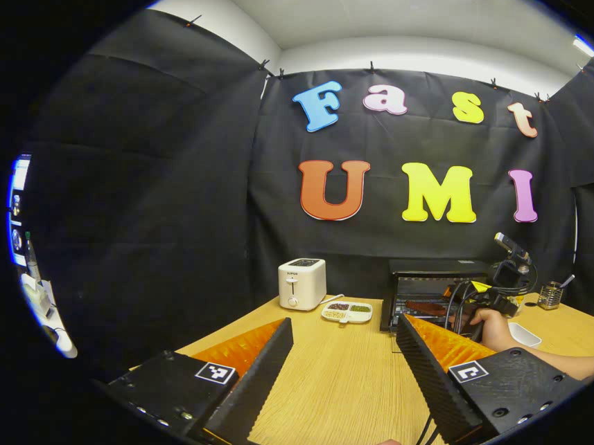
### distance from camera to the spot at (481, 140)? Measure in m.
The depth is 0.697 m.

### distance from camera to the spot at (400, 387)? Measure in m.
The depth is 0.240 m.

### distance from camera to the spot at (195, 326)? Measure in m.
The depth is 0.701 m.

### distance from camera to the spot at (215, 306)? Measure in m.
The depth is 0.790 m.

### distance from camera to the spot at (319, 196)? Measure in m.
The depth is 0.896 m.

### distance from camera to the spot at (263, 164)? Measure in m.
The depth is 0.959 m.

